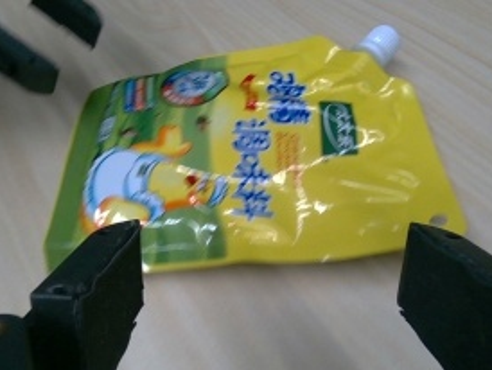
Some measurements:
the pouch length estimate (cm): 20.5
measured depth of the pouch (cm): 20.4
